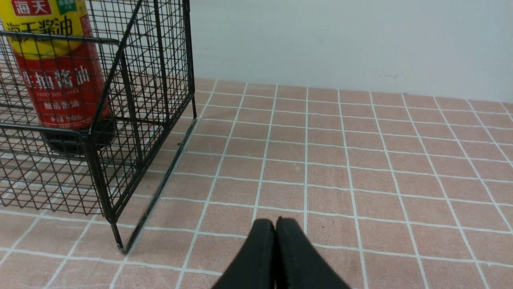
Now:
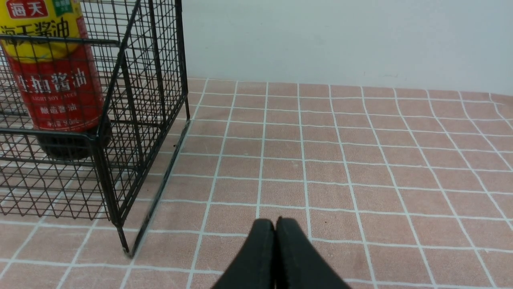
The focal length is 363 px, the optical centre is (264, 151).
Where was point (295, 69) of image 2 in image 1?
[305, 71]
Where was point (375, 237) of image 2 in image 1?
[372, 244]
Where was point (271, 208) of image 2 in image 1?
[269, 210]
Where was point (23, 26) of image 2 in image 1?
[27, 24]
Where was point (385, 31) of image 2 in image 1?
[398, 35]
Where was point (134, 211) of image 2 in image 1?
[133, 207]
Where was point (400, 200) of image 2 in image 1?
[402, 208]
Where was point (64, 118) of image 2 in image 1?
[67, 114]
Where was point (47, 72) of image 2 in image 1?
[51, 69]
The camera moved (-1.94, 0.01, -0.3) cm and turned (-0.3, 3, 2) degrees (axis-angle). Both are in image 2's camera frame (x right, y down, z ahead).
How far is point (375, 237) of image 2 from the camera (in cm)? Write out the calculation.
In image 1: (372, 244)
Lens distortion: small
Without the rotation = (372, 244) rotated by (0.3, -3, -2) degrees = (355, 237)
Shift in x = 355 − 375 = -20 px
Pixels from centre = 355 − 264 = 91 px
Depth = (focal length × move right − pixels from centre × move ahead) ÷ shift = (363 × (-1.94) − 91 × (-0.3)) ÷ (-20) = (-704.22 − (-27.3)) ÷ (-20) = -676.92 ÷ (-20) = 33.8 cm
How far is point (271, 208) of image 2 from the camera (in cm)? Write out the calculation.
In image 1: (269, 210)
Lens distortion: small
Without the rotation = (269, 210) rotated by (0.3, -3, -2) degrees = (252, 208)
Shift in x = 252 − 271 = -19 px
Pixels from centre = 252 − 264 = -12 px
Depth = (focal length × move right − pixels from centre × move ahead) ÷ shift = (363 × (-1.94) − (-12) × (-0.3)) ÷ (-19) = (-704.22 − 3.6) ÷ (-19) = -707.82 ÷ (-19) = 37.3 cm
